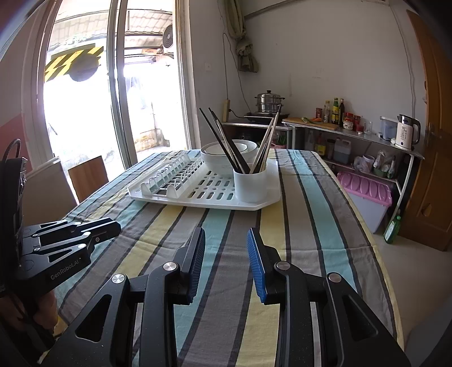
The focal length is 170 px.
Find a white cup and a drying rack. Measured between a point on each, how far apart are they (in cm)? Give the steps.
White cup: at (250, 186), depth: about 33.1 cm
Drying rack: at (156, 187), depth: about 43.2 cm
Offset in the image plane: about 22.9 cm
Depth offset = 43.2 - 33.1 = 10.1 cm
Distance = sqrt(offset in the image plane^2 + depth offset^2) = sqrt(22.9^2 + 10.1^2) = 25.0 cm
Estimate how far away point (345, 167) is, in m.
1.314
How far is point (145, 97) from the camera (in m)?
2.552
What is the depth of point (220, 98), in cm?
155.9
